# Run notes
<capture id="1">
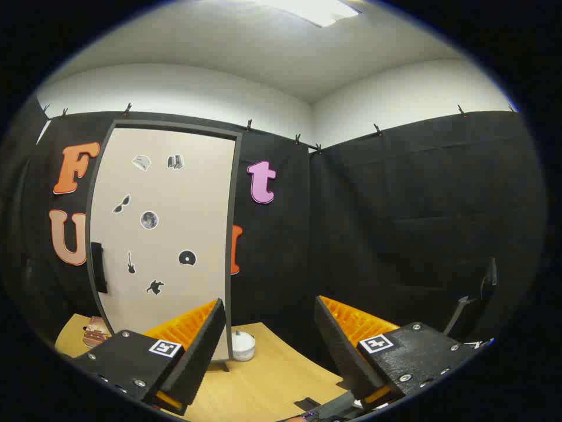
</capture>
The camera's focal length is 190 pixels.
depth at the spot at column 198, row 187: 0.47 metres
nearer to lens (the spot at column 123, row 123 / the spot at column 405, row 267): The spot at column 123, row 123
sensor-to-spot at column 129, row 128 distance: 0.35 metres
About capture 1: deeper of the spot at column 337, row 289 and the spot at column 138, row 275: The spot at column 337, row 289
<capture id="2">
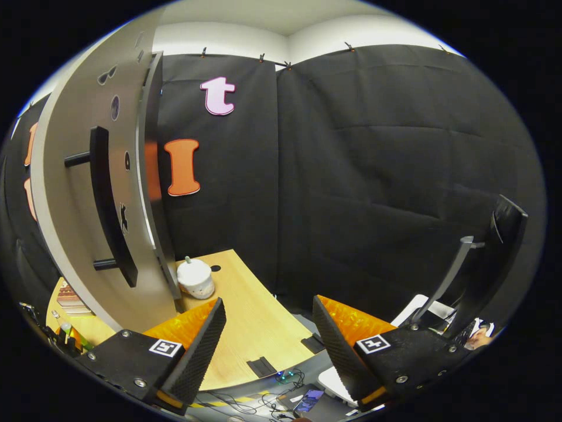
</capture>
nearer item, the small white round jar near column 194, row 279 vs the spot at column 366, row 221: The small white round jar near column 194, row 279
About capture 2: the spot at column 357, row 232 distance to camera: 0.44 metres
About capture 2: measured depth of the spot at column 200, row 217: 0.48 metres
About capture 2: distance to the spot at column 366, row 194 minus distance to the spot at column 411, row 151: 0.11 metres
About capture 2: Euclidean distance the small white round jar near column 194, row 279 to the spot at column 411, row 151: 0.51 metres
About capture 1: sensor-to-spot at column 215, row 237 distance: 0.49 metres
